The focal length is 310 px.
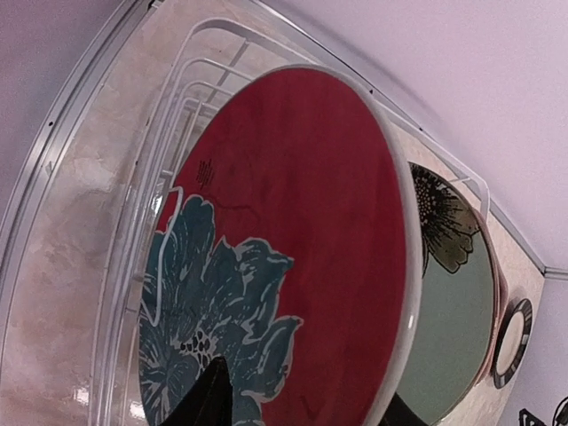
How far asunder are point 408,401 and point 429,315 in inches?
2.06

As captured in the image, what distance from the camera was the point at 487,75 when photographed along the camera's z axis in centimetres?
26.6

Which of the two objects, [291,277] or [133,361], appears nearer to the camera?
[291,277]

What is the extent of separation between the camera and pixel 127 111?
0.752 ft

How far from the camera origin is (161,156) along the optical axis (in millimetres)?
244

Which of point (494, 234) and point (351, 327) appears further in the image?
point (494, 234)

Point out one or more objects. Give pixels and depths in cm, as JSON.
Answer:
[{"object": "pale teal plate", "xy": [453, 328], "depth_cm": 14.8}]

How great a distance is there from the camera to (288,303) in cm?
8.8

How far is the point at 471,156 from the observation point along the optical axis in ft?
1.403

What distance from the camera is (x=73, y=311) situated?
208 mm

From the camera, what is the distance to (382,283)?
6.4cm

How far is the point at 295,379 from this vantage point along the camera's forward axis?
7.6cm

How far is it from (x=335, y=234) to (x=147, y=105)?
0.225 metres

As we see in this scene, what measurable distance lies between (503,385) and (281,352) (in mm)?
789

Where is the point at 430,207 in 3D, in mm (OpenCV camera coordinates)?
(91, -4, 182)

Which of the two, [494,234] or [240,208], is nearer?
[240,208]

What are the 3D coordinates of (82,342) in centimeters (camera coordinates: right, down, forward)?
(-17.0, 10.8, 20.9)

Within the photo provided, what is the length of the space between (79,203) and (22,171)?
0.075 metres
